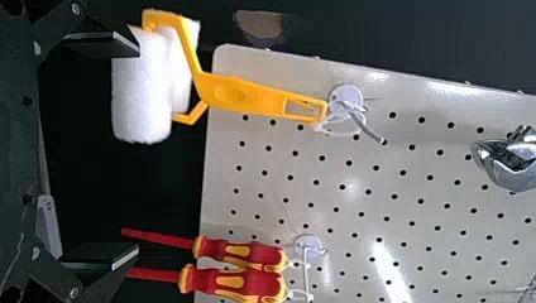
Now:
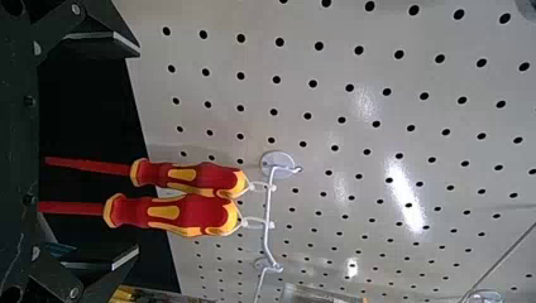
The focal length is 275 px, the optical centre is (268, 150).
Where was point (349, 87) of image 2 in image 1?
[368, 191]
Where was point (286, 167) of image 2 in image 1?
[315, 248]
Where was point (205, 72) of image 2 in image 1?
[264, 173]
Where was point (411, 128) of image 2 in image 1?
[412, 223]
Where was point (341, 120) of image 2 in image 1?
[361, 214]
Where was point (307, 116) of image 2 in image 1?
[336, 210]
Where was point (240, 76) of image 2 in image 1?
[290, 178]
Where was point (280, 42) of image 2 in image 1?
[322, 158]
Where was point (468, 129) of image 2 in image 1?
[453, 226]
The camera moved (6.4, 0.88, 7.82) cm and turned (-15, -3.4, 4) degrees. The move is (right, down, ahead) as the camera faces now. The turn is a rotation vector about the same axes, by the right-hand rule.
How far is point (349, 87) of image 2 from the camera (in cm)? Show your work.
Same point in image 1: (368, 191)
Lens distortion: small
With the camera's turn undone = (368, 191) rotated by (15, 3.4, -4) degrees = (387, 111)
Parallax in x = 387 - 349 = 38 px
Pixels from centre = 387 - 268 = 119 px
Depth = (focal length * move right - pixels from centre * move ahead) / parallax = (275 * 6.4 - 119 * 7.82) / 38 = (1760 - 930.58) / 38 = 829.42 / 38 = 21.8 cm
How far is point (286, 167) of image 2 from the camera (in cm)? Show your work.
Same point in image 1: (315, 248)
Lens distortion: small
With the camera's turn undone = (315, 248) rotated by (15, 3.4, -4) degrees = (333, 169)
Parallax in x = 333 - 286 = 47 px
Pixels from centre = 333 - 268 = 65 px
Depth = (focal length * move right - pixels from centre * move ahead) / parallax = (275 * 6.4 - 65 * 7.82) / 47 = (1760 - 508.3) / 47 = 1251.7 / 47 = 26.6 cm
